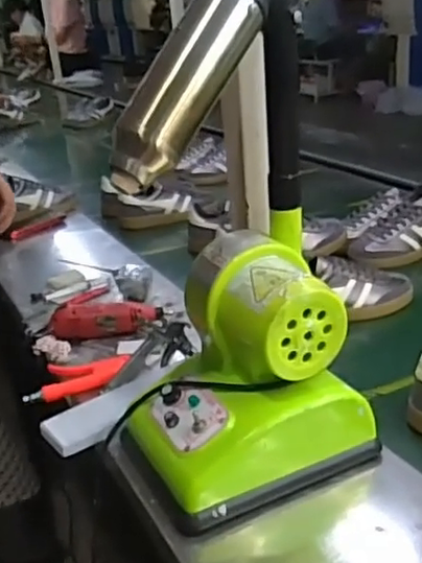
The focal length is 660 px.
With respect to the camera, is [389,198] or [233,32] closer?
[233,32]

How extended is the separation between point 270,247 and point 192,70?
196 mm

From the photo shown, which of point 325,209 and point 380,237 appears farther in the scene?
point 325,209

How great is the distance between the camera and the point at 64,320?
0.974 m

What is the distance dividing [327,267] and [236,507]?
0.511 metres

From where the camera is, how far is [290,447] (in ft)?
2.109

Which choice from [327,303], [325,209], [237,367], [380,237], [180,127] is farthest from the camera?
[325,209]

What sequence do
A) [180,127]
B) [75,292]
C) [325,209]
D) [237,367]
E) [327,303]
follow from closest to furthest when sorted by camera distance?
[180,127], [327,303], [237,367], [75,292], [325,209]

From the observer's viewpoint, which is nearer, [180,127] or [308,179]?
[180,127]

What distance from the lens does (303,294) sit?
24.11 inches

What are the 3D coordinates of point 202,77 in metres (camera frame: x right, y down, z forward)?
(-0.007, -0.173, 0.569)

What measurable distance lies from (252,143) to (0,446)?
81.9 centimetres

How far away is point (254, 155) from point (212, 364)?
0.762ft

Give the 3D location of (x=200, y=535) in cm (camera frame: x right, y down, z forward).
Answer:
(-1.1, 24.5, 61.9)

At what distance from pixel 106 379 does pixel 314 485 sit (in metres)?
0.334

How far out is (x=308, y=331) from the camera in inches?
24.80

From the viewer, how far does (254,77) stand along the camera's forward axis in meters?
0.687

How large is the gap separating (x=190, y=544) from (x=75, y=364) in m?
0.385

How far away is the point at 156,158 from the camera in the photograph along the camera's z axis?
22.04 inches

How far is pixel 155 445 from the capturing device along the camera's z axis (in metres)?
0.684

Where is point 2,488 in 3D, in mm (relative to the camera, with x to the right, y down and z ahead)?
(-397, 394, 1233)

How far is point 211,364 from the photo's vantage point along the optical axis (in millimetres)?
717

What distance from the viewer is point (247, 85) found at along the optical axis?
69.2cm
